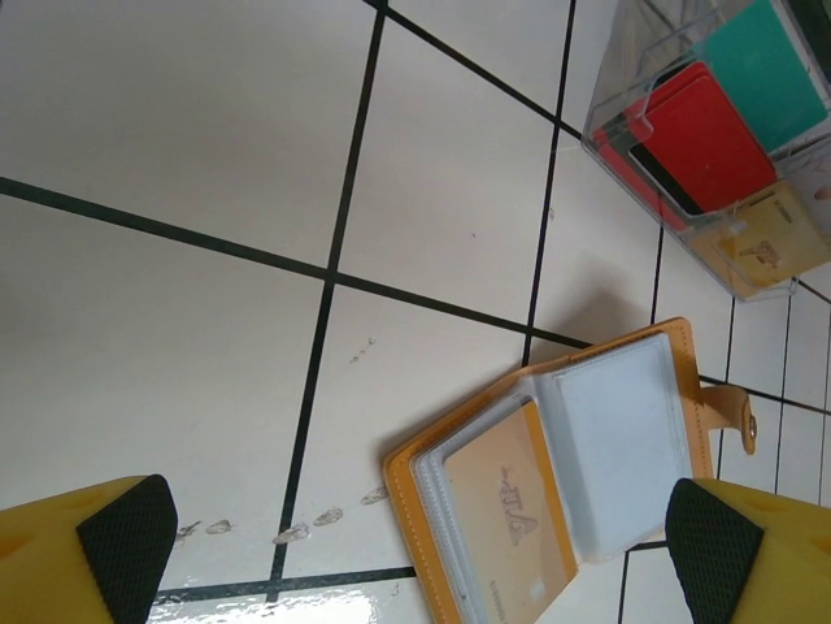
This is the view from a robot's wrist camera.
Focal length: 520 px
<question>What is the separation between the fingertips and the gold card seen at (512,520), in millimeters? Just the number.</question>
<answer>127</answer>
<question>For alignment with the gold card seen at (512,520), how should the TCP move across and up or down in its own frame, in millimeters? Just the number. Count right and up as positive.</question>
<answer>(38, -93)</answer>
